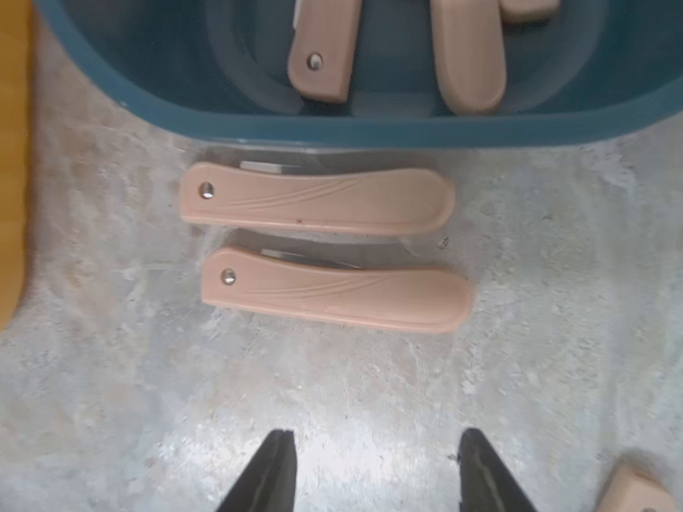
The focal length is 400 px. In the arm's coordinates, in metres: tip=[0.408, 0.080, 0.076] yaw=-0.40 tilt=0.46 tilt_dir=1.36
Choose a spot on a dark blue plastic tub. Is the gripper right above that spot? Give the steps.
Dark blue plastic tub: pixel (98, 45)
Where the gripper would land: (391, 351)
Gap right in the image ≈ -0.064 m
Gap up in the image ≈ 0.087 m
Image right, in the arm's axes = (cos(yaw), sin(yaw)) = (cos(-0.40), sin(-0.40)) = (0.921, -0.389)
Image up, in the arm's axes = (-sin(yaw), cos(yaw)) = (0.389, 0.921)
Move = gap right * image right + gap up * image up = -0.064 * (0.921, -0.389) + 0.087 * (0.389, 0.921) = (-0.025, 0.105) m
Target = tip + move = (0.408, 0.080) + (-0.025, 0.105) = (0.383, 0.185) m
Distance to move = sqrt((-0.025)^2 + 0.105^2) = 0.108 m
Lined up (within 0.02 m)? 0.108 >= 0.02, so no
